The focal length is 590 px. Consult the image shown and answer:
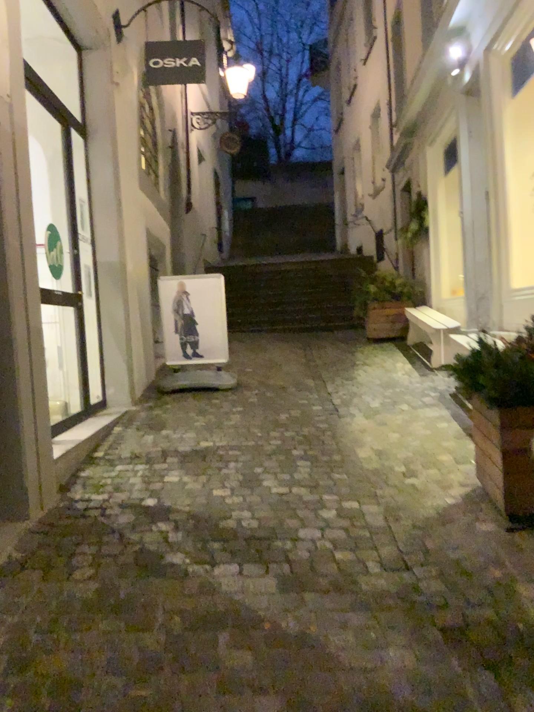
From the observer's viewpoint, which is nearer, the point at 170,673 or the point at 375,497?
the point at 170,673

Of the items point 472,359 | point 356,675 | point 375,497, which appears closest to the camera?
point 356,675

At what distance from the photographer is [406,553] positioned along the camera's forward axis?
2486 millimetres

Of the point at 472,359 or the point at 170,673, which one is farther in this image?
the point at 472,359

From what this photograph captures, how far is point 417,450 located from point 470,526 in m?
1.06

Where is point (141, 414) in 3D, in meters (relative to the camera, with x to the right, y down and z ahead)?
(-1.02, 0.54, 4.86)

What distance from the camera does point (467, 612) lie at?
6.77ft

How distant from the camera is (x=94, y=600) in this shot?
2.17 metres

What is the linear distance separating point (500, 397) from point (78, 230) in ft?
11.5

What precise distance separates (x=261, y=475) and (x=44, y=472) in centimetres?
119

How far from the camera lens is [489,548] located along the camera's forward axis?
2463 mm

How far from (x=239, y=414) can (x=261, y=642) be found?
2.93 m

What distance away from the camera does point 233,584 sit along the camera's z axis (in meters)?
2.28

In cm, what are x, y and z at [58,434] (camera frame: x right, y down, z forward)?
(-135, 56, 385)

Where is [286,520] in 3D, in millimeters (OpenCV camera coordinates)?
(100, 828, 2848)

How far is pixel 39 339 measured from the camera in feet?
9.94

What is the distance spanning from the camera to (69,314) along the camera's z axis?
447cm

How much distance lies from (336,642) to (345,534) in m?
0.78

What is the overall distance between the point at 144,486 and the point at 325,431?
4.91ft

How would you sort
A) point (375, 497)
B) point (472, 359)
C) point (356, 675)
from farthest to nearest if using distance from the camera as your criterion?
point (375, 497) → point (472, 359) → point (356, 675)

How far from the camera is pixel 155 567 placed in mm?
2418

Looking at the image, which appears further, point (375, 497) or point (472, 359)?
point (375, 497)

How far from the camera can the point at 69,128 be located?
4605 millimetres
